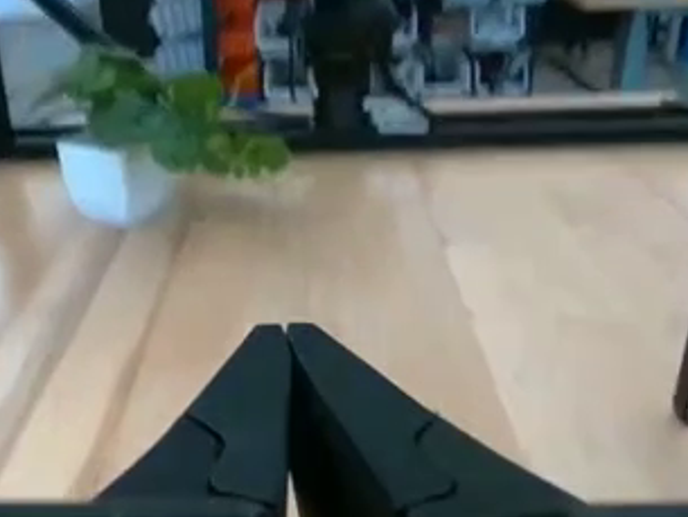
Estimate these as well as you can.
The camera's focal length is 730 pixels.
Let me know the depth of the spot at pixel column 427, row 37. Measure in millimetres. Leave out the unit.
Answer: 2373
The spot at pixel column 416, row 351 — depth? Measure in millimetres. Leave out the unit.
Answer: 421
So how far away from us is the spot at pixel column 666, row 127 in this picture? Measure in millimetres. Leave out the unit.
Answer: 739
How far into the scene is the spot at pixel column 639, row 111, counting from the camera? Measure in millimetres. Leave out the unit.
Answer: 779
